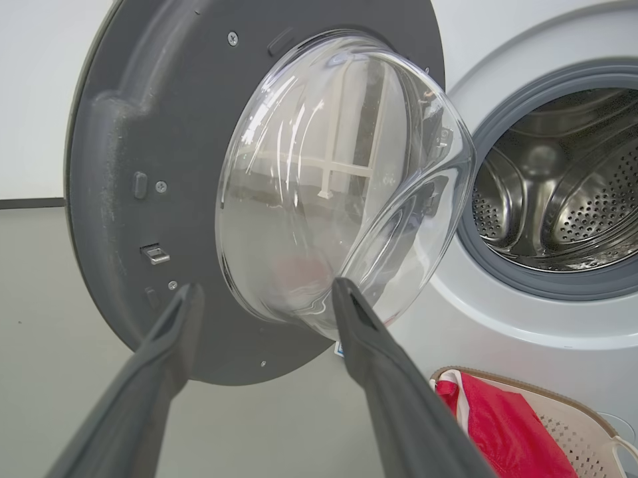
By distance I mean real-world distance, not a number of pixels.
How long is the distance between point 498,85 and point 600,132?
34.7 cm

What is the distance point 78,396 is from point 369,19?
2.224 ft

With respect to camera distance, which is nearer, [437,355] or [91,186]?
[91,186]

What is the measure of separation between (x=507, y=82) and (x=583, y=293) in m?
0.324

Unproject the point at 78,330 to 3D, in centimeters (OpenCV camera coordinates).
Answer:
(-51.3, 19.9, 63.2)

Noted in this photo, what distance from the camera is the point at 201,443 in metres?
0.485

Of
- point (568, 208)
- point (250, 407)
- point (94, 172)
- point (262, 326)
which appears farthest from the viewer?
point (568, 208)

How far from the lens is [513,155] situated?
72.0cm

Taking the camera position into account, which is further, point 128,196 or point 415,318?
point 415,318

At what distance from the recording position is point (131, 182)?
0.166m

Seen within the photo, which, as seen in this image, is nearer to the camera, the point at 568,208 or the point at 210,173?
the point at 210,173

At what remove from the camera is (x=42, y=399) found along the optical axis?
487 millimetres

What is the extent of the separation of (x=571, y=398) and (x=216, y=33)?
2.278 feet

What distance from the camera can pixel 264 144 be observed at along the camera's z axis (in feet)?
0.699

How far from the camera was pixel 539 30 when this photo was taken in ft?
1.303

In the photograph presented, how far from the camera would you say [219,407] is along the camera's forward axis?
0.543 m

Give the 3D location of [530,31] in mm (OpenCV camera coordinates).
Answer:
(246, -244, 396)

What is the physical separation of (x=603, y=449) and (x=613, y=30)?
556 mm

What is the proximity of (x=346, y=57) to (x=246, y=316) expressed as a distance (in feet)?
0.730

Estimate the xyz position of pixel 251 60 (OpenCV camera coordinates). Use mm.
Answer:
(-41, -111, 193)

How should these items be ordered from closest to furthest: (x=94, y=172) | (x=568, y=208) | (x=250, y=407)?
1. (x=94, y=172)
2. (x=250, y=407)
3. (x=568, y=208)

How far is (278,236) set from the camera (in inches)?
9.32

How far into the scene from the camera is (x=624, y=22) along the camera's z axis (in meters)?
0.371
